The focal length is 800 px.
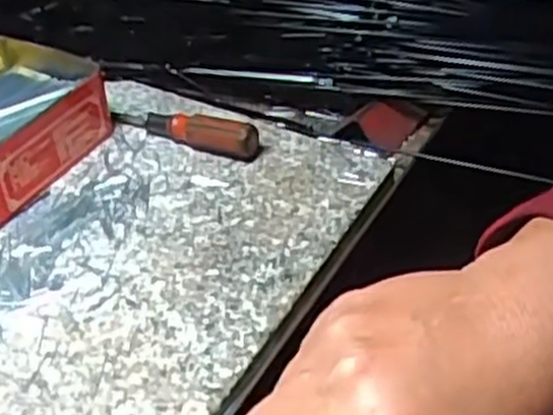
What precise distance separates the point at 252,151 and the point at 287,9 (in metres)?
0.157

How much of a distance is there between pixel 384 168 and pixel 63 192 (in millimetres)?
204

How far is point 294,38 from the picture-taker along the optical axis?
0.612 metres

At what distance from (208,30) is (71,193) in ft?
0.620

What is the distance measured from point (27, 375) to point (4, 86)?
0.238m

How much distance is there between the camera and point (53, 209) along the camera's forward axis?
19.63 inches

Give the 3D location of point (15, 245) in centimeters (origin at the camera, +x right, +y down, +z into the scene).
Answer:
(-14.9, 2.1, 47.3)

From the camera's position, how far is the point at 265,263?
1.489ft

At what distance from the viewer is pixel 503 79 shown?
54.7 cm

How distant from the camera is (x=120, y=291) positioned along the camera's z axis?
44.3 centimetres

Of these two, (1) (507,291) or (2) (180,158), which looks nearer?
(1) (507,291)

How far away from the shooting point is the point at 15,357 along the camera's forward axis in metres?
0.412

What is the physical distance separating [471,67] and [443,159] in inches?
3.40

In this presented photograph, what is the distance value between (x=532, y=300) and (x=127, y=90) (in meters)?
0.409

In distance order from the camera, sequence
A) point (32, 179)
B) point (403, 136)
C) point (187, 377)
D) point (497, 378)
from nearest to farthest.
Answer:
point (497, 378)
point (187, 377)
point (32, 179)
point (403, 136)

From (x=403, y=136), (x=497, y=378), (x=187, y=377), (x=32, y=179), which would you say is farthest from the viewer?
(x=403, y=136)

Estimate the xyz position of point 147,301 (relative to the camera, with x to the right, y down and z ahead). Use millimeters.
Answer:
(-68, 50, 436)

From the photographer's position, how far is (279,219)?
483 millimetres

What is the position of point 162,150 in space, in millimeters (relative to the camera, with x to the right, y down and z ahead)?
(-76, -39, 538)

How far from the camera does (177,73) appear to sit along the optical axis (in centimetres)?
60.4

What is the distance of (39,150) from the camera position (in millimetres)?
502

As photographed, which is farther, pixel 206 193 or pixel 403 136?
pixel 403 136

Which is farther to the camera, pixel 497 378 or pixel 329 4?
pixel 329 4
